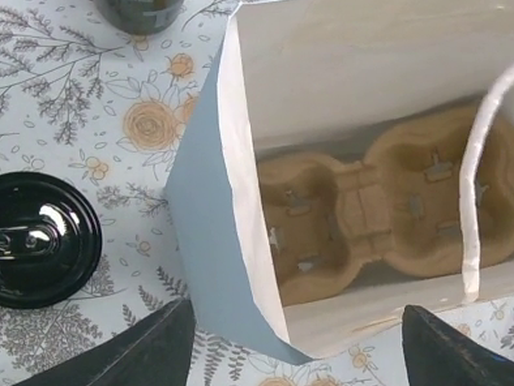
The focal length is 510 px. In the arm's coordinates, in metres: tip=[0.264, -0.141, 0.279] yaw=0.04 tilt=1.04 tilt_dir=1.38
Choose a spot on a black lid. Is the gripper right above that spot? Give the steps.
Black lid: pixel (25, 231)
Where the gripper would land: (177, 317)
Offset right in the picture ≈ -0.105 m
Offset up in the picture ≈ 0.056 m
Picture right, in the arm's axes = (cos(yaw), sin(yaw)) = (cos(0.04), sin(0.04)) = (0.999, 0.040)
Picture up, in the arm's axes = (-sin(yaw), cos(yaw)) = (-0.040, 0.999)
Move = offset right * picture right + offset up * picture up = -0.105 * (0.999, 0.040) + 0.056 * (-0.040, 0.999) = (-0.107, 0.052) m
Target = tip + move = (0.264, -0.141) + (-0.107, 0.052) = (0.157, -0.089) m
Length of the move = sqrt((-0.107)^2 + 0.052^2) = 0.119 m
Lined up (within 0.02 m)? 0.119 >= 0.02, so no
